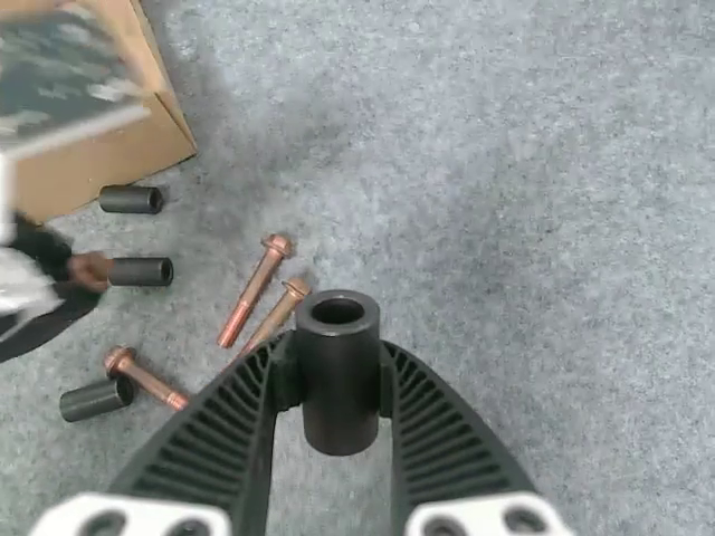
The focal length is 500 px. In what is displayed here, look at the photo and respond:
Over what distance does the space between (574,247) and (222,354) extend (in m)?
0.23

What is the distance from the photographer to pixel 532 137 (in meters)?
0.34

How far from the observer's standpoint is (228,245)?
0.33 metres

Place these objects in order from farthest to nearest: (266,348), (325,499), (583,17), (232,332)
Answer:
(583,17)
(232,332)
(325,499)
(266,348)

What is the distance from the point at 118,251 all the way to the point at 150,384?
9.5 centimetres

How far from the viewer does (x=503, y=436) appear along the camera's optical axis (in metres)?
0.28

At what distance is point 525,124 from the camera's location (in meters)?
0.34

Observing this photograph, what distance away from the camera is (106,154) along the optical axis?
31.4 centimetres

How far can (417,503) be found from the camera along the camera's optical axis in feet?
0.27

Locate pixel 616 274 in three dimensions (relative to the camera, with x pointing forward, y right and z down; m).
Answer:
(0.307, 0.150, 0.003)

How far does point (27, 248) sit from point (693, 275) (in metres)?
0.35

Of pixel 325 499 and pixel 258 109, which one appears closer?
pixel 325 499

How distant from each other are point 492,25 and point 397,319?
0.23 m

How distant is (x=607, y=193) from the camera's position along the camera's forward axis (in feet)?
1.07

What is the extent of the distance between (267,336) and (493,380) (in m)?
0.14

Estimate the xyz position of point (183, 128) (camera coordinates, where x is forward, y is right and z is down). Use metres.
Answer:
(0.328, -0.120, -0.091)

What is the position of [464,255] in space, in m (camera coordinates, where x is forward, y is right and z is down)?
(0.317, 0.060, -0.008)

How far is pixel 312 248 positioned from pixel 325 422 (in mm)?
209

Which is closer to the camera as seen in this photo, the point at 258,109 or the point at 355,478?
the point at 355,478

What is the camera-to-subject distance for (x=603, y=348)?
0.964ft

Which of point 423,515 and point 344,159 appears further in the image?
point 344,159

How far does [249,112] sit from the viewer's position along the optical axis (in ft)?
1.19

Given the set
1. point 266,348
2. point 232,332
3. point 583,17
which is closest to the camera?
point 266,348
